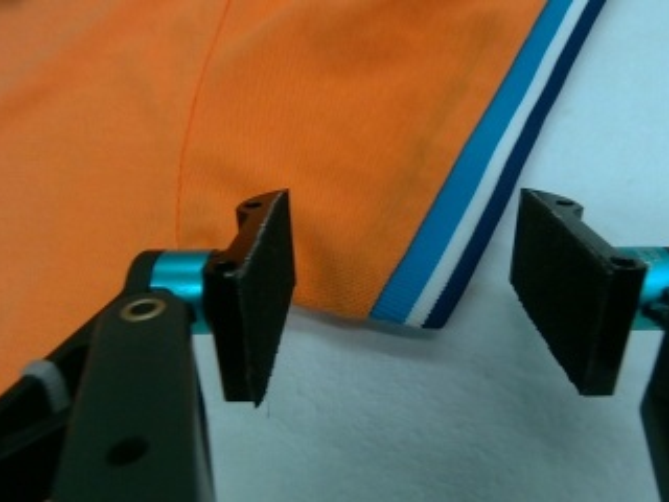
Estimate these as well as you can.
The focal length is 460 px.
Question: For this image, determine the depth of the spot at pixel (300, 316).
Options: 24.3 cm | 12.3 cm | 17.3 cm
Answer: 12.3 cm

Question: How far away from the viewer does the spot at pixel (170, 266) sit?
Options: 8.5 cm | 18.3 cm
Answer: 8.5 cm

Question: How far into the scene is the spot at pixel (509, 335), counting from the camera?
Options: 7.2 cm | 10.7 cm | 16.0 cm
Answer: 10.7 cm

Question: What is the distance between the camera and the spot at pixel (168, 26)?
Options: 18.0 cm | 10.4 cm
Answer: 18.0 cm

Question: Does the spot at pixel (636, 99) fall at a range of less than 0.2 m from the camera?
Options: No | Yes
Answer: Yes

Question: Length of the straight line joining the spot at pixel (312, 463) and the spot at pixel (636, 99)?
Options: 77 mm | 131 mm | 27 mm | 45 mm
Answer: 131 mm

